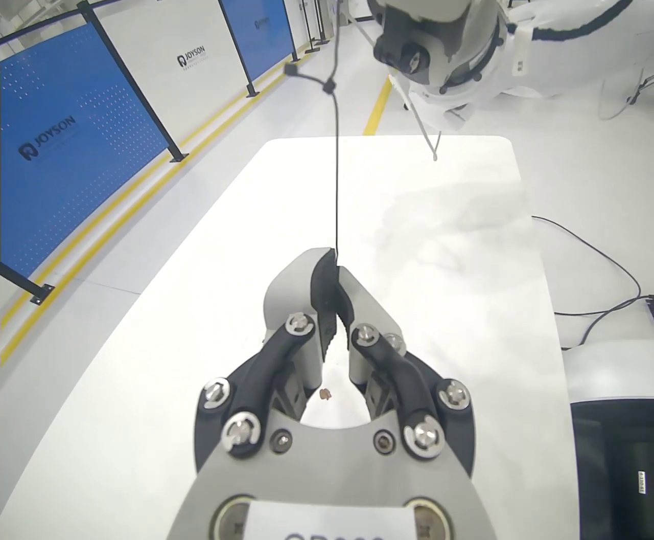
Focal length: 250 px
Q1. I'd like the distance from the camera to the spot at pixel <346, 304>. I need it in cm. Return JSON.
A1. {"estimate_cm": 10.9}

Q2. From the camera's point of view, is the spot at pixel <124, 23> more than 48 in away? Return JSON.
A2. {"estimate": true}

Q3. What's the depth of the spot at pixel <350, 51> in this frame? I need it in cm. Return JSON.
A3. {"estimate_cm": 316.8}

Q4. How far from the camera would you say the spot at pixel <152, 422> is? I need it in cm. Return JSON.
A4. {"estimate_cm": 27.4}

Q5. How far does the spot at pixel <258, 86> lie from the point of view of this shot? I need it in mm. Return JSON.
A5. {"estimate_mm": 2849}

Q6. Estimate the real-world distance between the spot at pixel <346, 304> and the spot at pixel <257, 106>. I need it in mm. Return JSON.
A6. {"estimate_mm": 3172}

